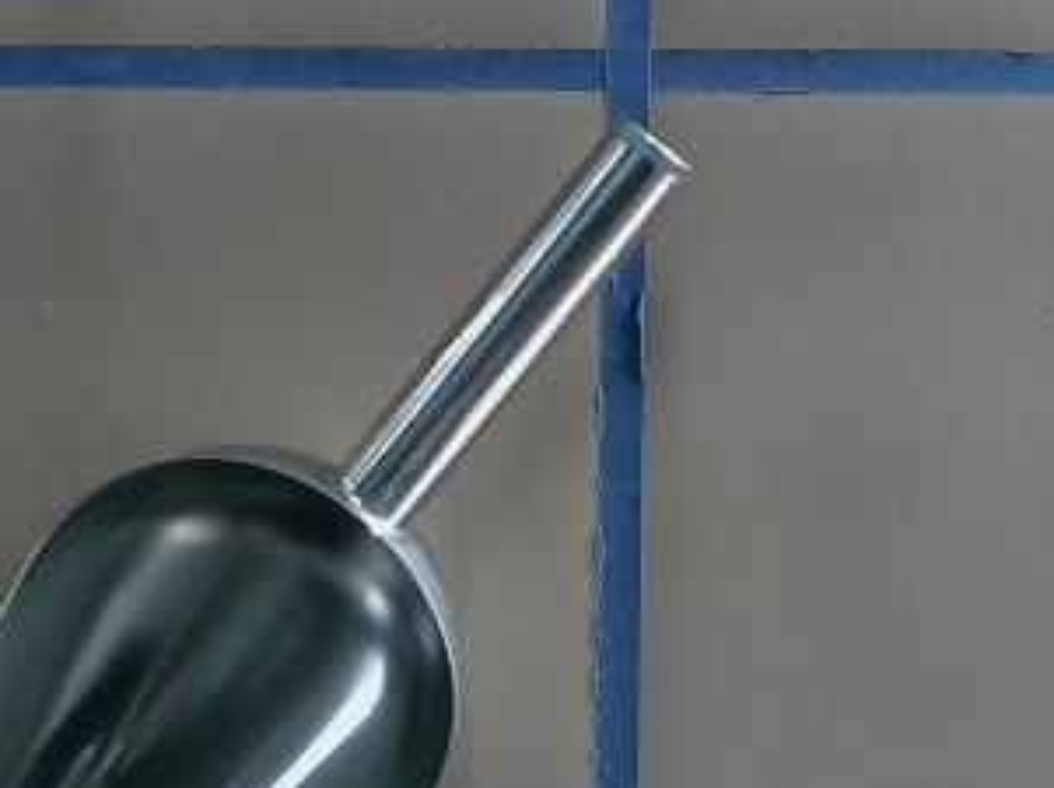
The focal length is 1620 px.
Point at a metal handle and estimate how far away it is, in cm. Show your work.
Pixel: (621, 183)
Opposite edges: (366, 506), (659, 140)
Apparent span = √((659 − 366)² + (506 − 140)²) = 469 px
Actual span ≈ 9.4 cm
Depth = focal length × actual span ÷ apparent span = 1620 × 9.4 ÷ 469 = 32.5 cm
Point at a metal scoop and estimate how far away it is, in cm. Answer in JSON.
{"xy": [201, 726], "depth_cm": 33.9}
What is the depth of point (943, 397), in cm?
36.9
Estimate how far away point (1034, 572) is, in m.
0.37
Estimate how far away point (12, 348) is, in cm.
38.0
